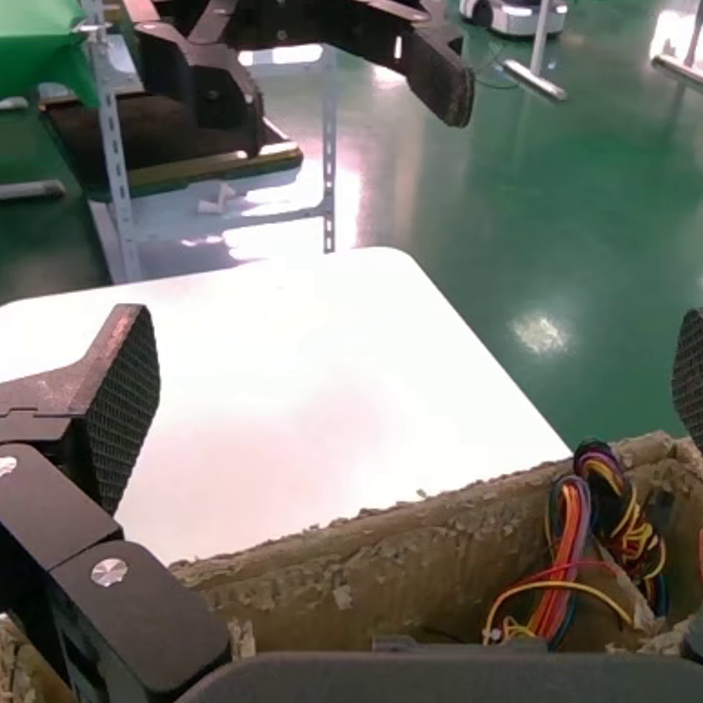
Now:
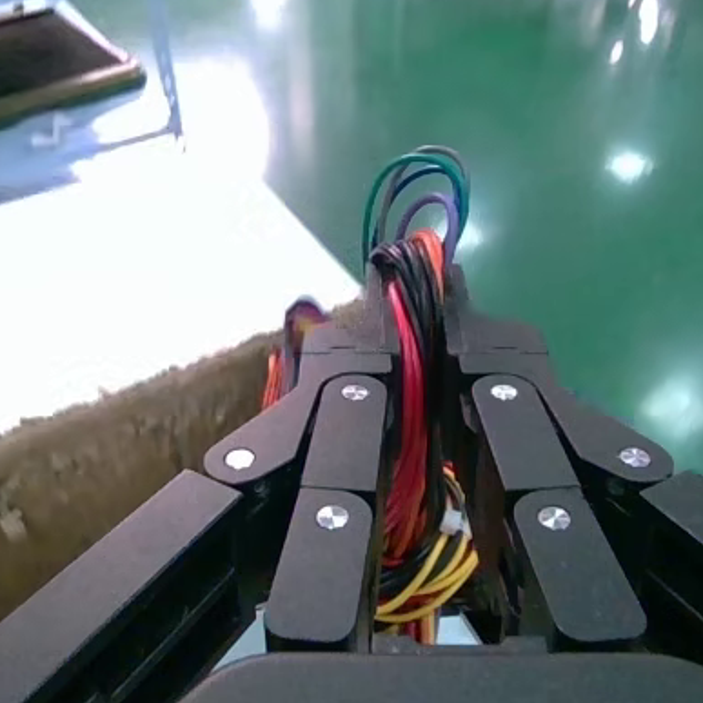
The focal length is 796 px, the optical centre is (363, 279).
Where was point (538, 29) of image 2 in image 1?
[658, 146]
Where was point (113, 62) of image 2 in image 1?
[275, 141]
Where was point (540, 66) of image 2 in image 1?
[662, 184]
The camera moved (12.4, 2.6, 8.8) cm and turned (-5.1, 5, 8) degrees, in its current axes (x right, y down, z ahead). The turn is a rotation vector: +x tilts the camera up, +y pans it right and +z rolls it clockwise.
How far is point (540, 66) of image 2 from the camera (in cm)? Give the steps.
Same point in image 1: (662, 184)
Lens distortion: small
Corrected for the turn = (662, 184) rotated by (5.1, -5, -8) degrees = (569, 79)
Shift in x = 569 − 540 = 29 px
Pixels from centre = 569 − 363 = 206 px
Depth = (focal length × move right − pixels from centre × move ahead) / shift = (796 × 12.4 − 206 × 8.8) / 29 = (9870.4 − 1812.8) / 29 = 8057.6 / 29 = 277.8 cm
